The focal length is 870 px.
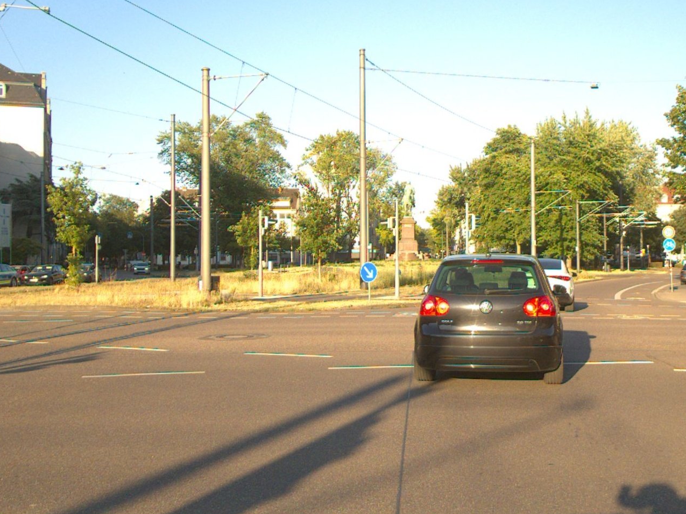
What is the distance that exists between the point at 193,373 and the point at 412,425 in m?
4.46

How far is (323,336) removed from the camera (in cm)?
1602

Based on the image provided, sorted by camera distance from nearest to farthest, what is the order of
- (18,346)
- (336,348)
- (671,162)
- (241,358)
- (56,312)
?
(241,358) < (336,348) < (18,346) < (56,312) < (671,162)

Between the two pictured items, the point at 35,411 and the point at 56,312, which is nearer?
the point at 35,411

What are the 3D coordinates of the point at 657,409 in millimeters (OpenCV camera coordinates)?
(3019, 1400, 8182)

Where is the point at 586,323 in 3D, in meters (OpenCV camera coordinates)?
(5.31, 1.38, 18.60)

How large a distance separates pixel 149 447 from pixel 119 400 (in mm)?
2550

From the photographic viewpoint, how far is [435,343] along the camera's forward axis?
9.32 meters

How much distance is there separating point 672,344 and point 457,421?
7.57 m

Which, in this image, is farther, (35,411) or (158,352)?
(158,352)

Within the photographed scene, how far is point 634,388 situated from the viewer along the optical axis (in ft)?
31.0

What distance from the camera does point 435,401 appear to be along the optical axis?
8.81 metres

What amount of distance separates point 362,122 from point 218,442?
36836mm

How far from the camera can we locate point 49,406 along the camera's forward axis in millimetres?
8861

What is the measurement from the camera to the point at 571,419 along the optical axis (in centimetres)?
776

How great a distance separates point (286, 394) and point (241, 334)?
7745mm

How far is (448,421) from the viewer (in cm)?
769

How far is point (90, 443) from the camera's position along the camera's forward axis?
7152 mm

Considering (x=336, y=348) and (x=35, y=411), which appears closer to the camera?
(x=35, y=411)

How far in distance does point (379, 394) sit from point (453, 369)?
0.83 meters

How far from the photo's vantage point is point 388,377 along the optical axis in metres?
10.5

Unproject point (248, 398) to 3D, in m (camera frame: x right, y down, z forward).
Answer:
(-0.97, 1.40, 9.17)

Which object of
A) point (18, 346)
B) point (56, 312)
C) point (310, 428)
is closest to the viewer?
point (310, 428)
